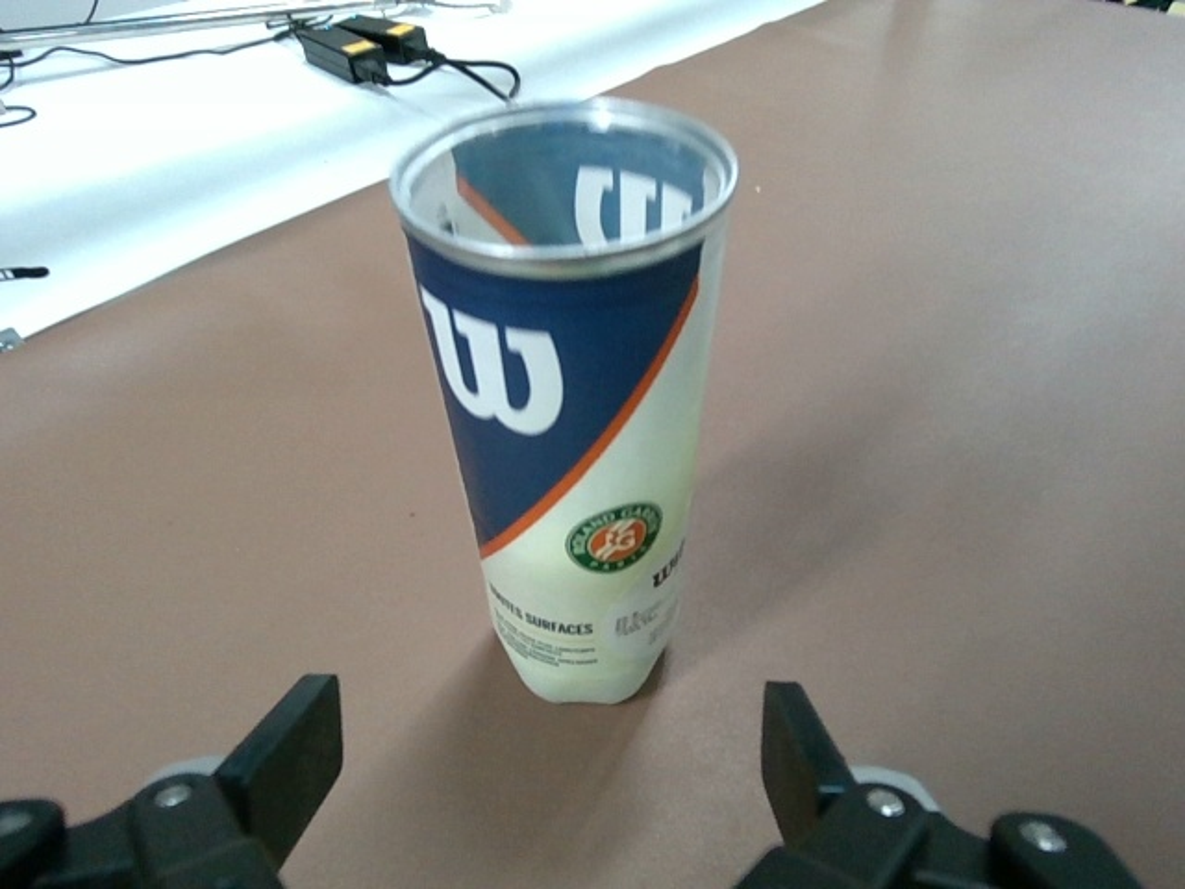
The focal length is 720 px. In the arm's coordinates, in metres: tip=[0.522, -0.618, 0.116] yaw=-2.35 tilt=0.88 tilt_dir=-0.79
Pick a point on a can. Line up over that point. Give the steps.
Can: at (565, 426)
Spot straight below the gripper: (572, 871)
Error right in the picture ~ 0.004 m
Error up in the picture ~ 0.050 m
Picture right, in the arm's axes = (cos(yaw), sin(yaw)) = (cos(-2.35), sin(-2.35)) = (-0.703, -0.711)
Picture up, in the arm's axes = (-sin(yaw), cos(yaw)) = (0.711, -0.703)
Move = error right * picture right + error up * picture up = 0.004 * (-0.703, -0.711) + 0.050 * (0.711, -0.703) = (0.033, -0.038) m
Goal = tip + move = (0.522, -0.618) + (0.033, -0.038) = (0.555, -0.656) m
Distance to move = sqrt(0.033**2 + (-0.038)**2) = 0.050 m
Already lined up (within 0.02 m)? 0.050 >= 0.02, so no
